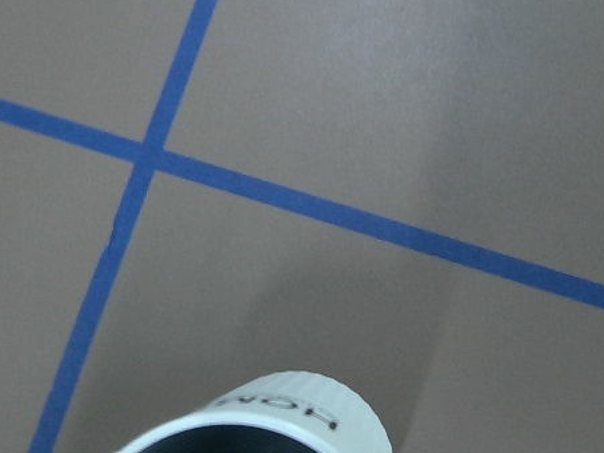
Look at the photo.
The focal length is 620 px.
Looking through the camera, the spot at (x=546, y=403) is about 25.5 centimeters away.
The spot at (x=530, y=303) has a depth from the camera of 26.1 centimeters.
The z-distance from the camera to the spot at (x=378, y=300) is 26.7 centimeters.
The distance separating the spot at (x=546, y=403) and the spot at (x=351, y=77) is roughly 16.7 centimeters.
